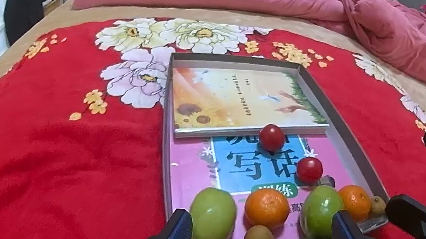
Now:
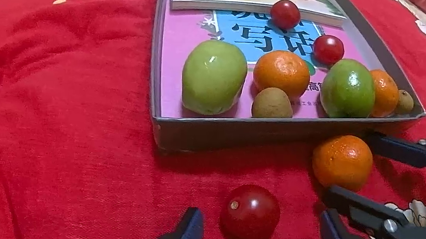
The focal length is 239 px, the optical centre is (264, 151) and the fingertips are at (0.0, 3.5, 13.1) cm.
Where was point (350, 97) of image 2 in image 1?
[321, 224]
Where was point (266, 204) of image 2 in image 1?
out of view
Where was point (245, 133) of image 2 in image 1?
out of view
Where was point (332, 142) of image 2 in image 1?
out of view
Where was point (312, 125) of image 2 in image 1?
out of view
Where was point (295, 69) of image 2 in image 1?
[276, 208]
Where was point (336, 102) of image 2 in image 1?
[310, 229]
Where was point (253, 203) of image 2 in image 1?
out of view
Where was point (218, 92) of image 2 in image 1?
[217, 235]
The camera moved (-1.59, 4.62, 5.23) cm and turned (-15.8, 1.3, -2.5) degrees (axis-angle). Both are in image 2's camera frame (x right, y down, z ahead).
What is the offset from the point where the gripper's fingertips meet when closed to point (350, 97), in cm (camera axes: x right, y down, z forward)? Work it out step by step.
In image 1: (321, 224)
Lens distortion: too large to triangulate
Depth by eye ≈ 15.0 cm
Right of the camera ≈ 5.8 cm
Down from the camera ≈ -3.6 cm
From the fingertips = (right, down, depth) − fingertips = (5.8, -3.6, 15.0) − (0.0, 3.5, 13.1) = (5.8, -7.1, 1.9) cm
Between the fingers? no
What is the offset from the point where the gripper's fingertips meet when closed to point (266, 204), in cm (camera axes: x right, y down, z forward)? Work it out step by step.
In image 1: out of view, so can't triangulate
Depth by eye ≈ 12.3 cm
Right of the camera = (x − centre x) × depth ÷ focal length = (266 − 264) × 12.3 ÷ 239 = 0.1 cm
Down from the camera = (y − centre y) × depth ÷ focal length = (204 − 151) × 12.3 ÷ 239 = 2.7 cm
From the fingertips = (right, down, depth) − fingertips = (0.1, 2.7, 12.3) − (0.0, 3.5, 13.1) = (0.1, -0.8, -0.8) cm
Between the fingers? yes
